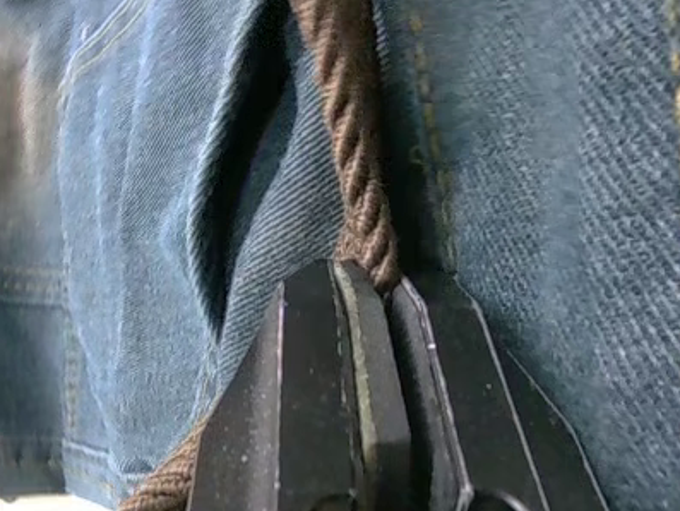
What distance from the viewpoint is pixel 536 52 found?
0.264 feet

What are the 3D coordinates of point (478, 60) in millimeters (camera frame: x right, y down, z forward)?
(18, -26, 89)

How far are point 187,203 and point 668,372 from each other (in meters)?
0.08

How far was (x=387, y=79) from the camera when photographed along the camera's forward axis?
3.72 inches

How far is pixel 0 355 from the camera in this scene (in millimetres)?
290

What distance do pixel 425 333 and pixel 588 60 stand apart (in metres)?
0.03

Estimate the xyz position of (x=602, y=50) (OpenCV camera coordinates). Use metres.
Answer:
(0.027, -0.021, 0.070)

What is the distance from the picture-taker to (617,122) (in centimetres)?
6.9

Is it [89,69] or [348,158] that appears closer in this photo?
[348,158]

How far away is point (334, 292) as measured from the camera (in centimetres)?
7.8

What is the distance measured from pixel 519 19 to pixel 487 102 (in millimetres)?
11

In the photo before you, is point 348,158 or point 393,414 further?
point 348,158

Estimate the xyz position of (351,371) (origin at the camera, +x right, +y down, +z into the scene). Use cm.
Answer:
(0.1, 1.1, 6.8)

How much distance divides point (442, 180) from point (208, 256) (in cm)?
4.4

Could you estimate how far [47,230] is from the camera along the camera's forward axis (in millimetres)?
282

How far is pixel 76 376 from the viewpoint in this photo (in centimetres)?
26.1

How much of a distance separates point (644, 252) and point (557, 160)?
1.6 cm

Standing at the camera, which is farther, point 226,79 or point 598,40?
point 226,79

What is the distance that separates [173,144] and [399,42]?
60mm

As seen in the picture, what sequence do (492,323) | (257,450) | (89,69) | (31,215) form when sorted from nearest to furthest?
(257,450) < (492,323) < (89,69) < (31,215)

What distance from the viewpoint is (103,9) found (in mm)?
186

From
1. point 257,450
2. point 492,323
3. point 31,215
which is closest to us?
point 257,450

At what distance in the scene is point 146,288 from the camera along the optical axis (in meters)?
0.15
